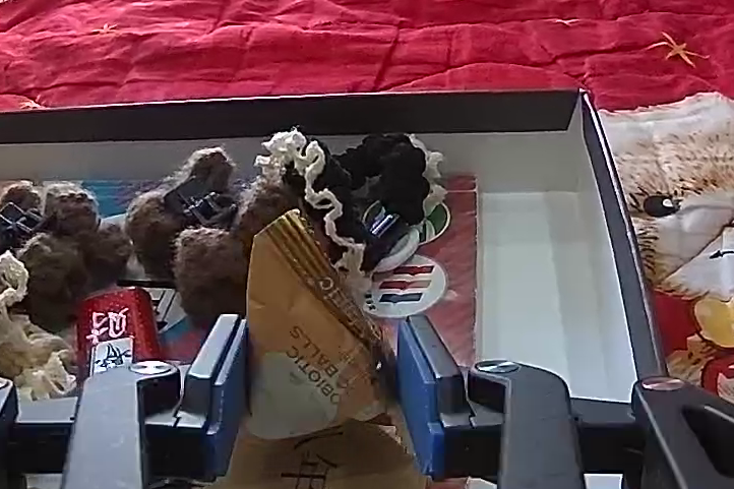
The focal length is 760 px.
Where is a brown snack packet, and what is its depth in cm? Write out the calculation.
Pixel: (316, 347)
Edge pixels: (314, 432), (315, 238)
Size in the image = sqrt((315 - 314)**2 + (432 - 238)**2) = 194 px
Physical size ~ 3.8 cm
Depth = focal length * physical size / size in the image = 760 * 3.8 / 194 = 14.9 cm
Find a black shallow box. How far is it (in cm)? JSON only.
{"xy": [564, 306], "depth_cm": 21.1}
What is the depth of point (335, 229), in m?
0.21
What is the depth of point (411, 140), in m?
0.25
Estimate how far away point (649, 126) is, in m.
0.30
